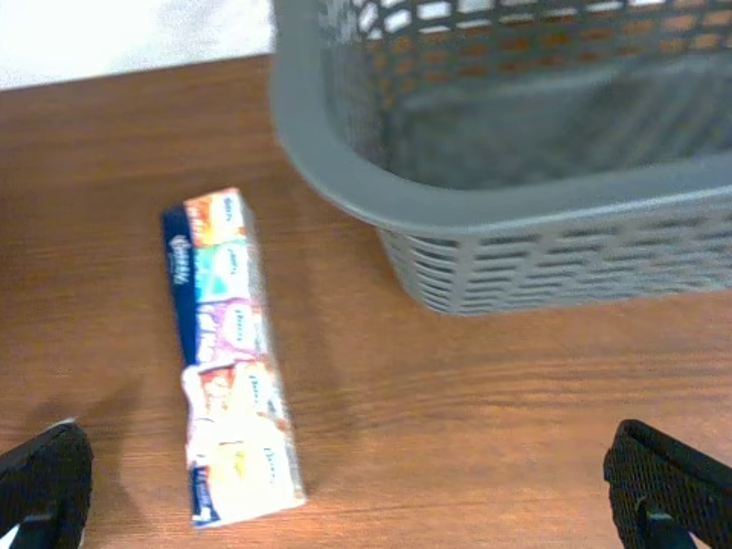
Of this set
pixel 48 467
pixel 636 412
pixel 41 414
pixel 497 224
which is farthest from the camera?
pixel 41 414

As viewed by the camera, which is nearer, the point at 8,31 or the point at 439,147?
the point at 439,147

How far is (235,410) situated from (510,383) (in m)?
0.219

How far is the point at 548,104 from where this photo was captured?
468 mm

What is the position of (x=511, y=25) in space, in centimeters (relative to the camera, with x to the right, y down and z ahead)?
(12.6, -21.6, 42.7)

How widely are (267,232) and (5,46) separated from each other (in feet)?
1.207

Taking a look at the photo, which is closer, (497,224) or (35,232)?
(497,224)

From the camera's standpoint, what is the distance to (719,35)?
1.451 ft

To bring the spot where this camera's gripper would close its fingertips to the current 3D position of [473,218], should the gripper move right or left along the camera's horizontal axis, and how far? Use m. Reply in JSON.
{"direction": "right", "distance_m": 0.035}

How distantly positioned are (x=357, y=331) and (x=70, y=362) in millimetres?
267

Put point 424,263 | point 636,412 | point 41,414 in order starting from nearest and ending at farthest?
point 424,263 < point 636,412 < point 41,414

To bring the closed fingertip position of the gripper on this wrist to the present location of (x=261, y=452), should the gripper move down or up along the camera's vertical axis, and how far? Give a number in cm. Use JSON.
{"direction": "down", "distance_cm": 9.2}

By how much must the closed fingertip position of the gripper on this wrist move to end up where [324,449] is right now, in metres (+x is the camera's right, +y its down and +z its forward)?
(-0.034, 0.109, 0.309)

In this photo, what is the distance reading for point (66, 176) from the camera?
535 millimetres

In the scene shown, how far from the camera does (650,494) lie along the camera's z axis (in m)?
0.070

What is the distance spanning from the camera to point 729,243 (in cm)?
26.6

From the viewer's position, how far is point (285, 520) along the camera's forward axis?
38.8cm

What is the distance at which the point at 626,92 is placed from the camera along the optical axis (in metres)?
0.464

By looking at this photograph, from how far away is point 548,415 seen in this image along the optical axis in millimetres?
396

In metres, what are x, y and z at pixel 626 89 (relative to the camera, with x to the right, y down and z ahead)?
(0.247, -0.176, 0.465)

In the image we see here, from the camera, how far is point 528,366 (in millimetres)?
411

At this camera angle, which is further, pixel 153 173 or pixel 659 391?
pixel 153 173

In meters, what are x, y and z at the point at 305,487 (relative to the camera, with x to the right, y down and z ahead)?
(-0.048, 0.171, 0.396)

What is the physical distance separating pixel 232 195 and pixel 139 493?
0.262m

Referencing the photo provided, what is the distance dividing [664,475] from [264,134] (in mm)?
513

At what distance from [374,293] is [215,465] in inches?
7.55

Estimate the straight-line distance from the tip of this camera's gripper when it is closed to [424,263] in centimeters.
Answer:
17.7
